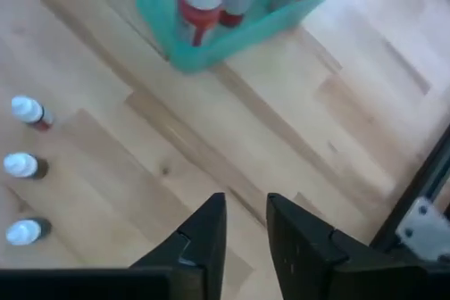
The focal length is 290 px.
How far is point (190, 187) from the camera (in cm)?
27.1
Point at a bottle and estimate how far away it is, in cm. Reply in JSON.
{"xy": [28, 110], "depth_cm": 21.1}
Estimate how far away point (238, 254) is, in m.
0.273
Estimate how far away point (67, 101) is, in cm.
25.6
